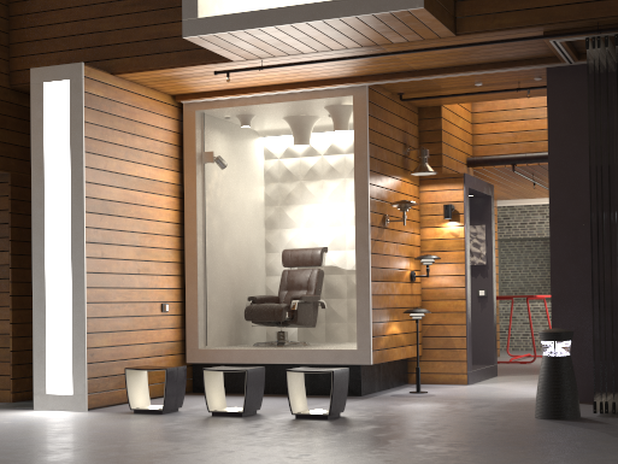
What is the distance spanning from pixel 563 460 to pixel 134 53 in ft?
18.7

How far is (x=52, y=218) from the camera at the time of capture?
9.55 metres

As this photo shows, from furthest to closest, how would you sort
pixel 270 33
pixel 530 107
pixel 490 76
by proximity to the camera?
pixel 530 107 → pixel 490 76 → pixel 270 33

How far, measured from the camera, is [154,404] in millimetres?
9869

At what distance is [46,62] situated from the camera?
33.6 ft

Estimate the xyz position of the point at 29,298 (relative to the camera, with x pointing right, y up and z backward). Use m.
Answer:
(-2.77, -0.66, -10.53)

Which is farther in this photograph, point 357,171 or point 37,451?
point 357,171

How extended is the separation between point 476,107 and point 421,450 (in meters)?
7.24

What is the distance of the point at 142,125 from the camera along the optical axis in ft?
34.1

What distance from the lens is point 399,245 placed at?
11.1 m

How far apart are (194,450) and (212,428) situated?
1.16 meters

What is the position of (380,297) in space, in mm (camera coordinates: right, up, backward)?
(698, -641, -10480)

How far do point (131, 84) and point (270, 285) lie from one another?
3.22 metres

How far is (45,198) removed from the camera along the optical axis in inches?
378

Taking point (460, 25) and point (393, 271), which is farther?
point (393, 271)

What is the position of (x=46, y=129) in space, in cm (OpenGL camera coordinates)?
(-236, 92, -962)

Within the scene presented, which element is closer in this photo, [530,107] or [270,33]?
[270,33]

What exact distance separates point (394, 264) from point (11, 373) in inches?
156

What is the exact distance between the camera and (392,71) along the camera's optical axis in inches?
395

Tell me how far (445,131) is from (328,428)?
5046mm

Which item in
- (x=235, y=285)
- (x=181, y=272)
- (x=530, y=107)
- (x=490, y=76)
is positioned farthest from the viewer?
(x=530, y=107)

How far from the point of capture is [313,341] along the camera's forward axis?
12193 mm

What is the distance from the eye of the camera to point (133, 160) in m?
10.2
